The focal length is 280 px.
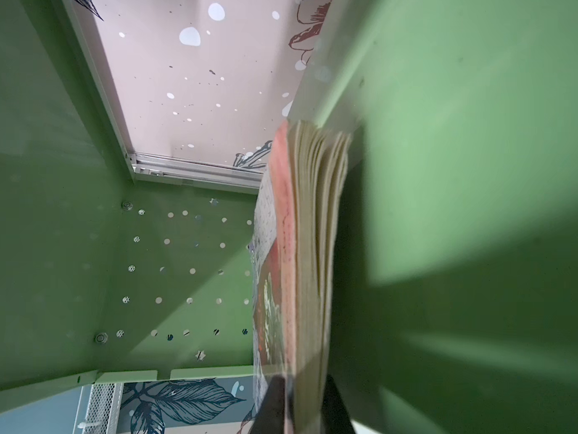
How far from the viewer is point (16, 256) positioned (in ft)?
0.497

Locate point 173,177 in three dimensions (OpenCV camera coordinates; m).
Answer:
(-0.133, -0.042, 0.337)

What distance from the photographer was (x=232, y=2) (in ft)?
1.307

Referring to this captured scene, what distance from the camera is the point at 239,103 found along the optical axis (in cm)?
56.3

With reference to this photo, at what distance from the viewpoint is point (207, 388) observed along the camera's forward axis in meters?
0.626

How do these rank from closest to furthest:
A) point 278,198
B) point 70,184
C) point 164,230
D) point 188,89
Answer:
point 278,198
point 70,184
point 164,230
point 188,89

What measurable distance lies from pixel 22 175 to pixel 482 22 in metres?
0.203

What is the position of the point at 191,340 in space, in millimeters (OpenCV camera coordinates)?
(-99, 119, 290)

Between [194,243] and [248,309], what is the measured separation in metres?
0.092

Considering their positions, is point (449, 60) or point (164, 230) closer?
point (449, 60)

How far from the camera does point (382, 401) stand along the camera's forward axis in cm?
8.6

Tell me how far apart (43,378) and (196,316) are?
131mm

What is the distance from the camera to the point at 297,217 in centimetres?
9.1

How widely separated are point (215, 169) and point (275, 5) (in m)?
0.428

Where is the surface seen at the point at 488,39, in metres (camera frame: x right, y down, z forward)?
(0.038, -0.032, 0.054)

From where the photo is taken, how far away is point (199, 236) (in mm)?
331

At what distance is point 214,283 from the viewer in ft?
1.036

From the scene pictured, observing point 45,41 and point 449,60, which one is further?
point 45,41

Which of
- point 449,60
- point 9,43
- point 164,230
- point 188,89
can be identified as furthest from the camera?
point 188,89

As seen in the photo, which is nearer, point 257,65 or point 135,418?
point 257,65

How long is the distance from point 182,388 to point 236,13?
26.23 inches

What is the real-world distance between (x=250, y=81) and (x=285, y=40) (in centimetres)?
10.1

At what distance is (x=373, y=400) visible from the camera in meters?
0.091
